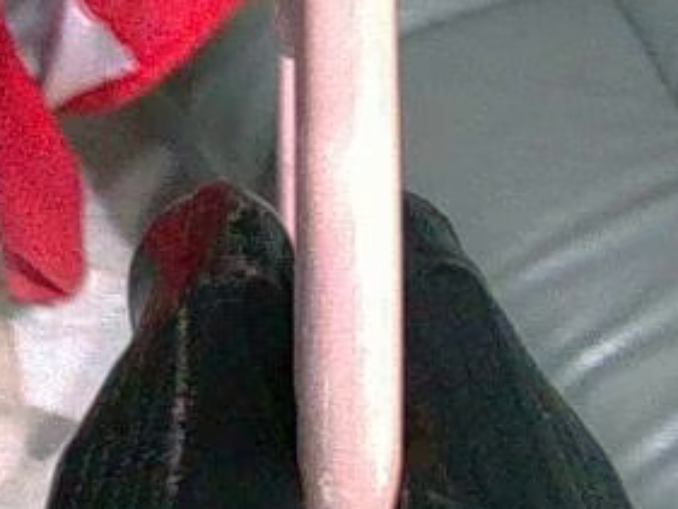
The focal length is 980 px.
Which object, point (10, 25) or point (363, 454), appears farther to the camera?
point (10, 25)

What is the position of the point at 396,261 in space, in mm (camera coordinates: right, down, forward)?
(3, 0, 63)

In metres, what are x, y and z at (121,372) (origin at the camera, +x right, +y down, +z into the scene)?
(-0.015, 0.008, 0.068)

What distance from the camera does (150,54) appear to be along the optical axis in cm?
49.0

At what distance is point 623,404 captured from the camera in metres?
0.47

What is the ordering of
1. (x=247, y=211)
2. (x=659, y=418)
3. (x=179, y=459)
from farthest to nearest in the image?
(x=659, y=418), (x=247, y=211), (x=179, y=459)

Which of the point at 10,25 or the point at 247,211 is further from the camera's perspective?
the point at 10,25

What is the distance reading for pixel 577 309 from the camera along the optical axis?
491mm

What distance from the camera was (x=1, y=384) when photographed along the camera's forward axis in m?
0.88

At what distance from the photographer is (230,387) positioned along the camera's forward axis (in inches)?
2.53

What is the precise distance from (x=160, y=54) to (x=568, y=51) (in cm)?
25.6

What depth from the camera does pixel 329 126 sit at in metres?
0.06

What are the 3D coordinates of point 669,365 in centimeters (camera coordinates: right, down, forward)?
(15.1, 5.0, 47.8)

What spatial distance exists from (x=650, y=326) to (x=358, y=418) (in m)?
0.45

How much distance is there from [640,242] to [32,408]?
22.85 inches

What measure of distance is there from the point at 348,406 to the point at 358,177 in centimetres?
1.4

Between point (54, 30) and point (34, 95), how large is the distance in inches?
1.83

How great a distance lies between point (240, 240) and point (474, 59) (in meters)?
0.52

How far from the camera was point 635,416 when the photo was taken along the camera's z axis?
0.47 m

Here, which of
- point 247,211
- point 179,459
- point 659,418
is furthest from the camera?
point 659,418

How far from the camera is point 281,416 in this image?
0.212ft

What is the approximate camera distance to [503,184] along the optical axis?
526 mm

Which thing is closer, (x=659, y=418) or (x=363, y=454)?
(x=363, y=454)
